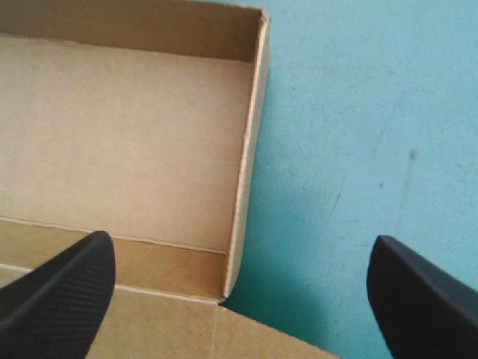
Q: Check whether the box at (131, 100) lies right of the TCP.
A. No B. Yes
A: A
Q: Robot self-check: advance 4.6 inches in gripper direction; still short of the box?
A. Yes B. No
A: A
